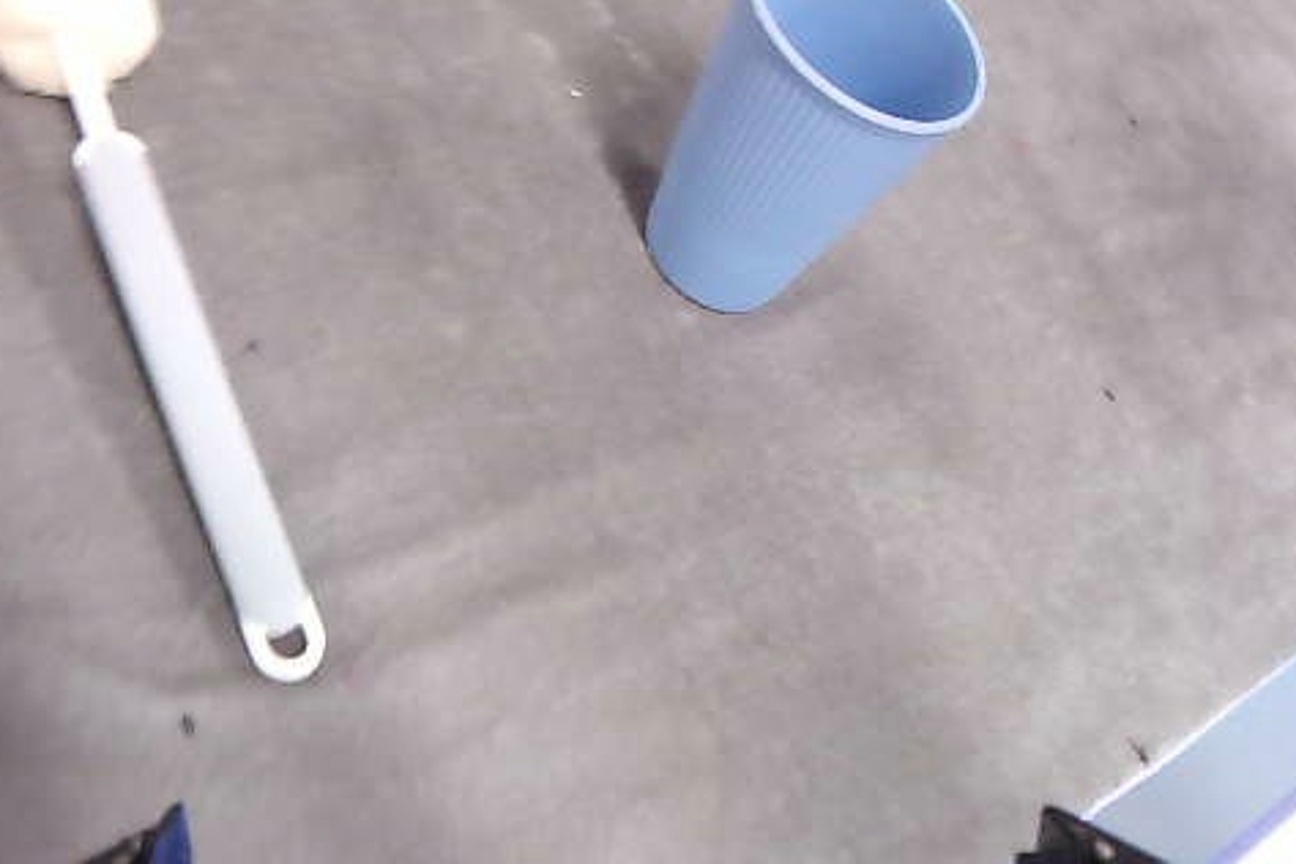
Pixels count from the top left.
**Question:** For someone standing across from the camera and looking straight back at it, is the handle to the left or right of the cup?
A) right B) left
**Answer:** A)

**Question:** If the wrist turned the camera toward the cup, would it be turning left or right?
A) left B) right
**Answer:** B)

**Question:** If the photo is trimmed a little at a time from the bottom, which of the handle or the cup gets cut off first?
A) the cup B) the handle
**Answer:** B)

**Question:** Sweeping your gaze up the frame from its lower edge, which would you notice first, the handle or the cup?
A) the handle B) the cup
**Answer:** A)

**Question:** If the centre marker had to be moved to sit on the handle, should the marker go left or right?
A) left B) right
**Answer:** A)

